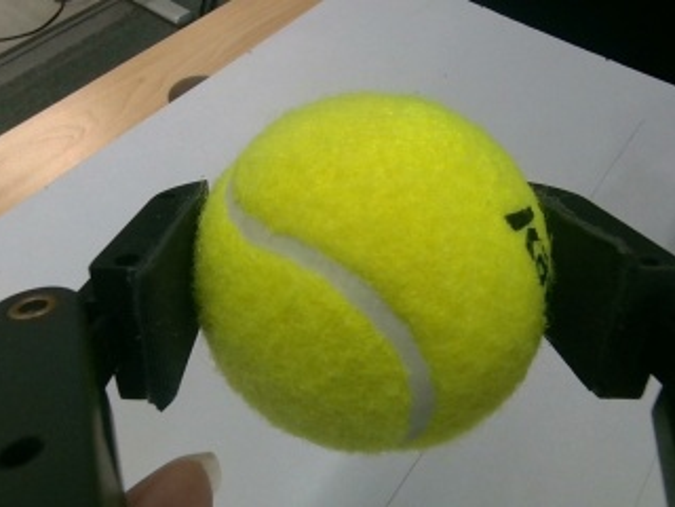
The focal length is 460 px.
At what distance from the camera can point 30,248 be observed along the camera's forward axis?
0.28 m

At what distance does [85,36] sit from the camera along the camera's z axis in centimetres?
150.5

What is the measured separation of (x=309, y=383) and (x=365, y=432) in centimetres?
1.4

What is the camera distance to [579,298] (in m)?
0.09

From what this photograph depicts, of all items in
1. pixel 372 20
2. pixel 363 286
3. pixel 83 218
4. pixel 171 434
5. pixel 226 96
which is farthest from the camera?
pixel 372 20

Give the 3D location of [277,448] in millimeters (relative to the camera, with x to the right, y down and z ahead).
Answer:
(-30, 97, 225)

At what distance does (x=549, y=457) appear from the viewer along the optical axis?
0.23m

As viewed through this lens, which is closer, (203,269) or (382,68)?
(203,269)

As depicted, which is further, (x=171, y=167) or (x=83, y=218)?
(x=171, y=167)

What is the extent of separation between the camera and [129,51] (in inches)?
57.85

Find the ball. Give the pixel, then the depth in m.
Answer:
(372, 271), 0.072 m

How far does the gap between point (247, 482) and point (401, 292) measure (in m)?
0.18

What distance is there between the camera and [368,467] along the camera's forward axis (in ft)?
0.73

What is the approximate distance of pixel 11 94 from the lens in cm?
134.2

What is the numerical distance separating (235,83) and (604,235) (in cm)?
35.0

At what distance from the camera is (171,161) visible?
1.072 ft

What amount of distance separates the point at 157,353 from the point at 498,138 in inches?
13.05

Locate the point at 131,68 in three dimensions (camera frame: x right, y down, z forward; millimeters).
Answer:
(-190, -171, 417)
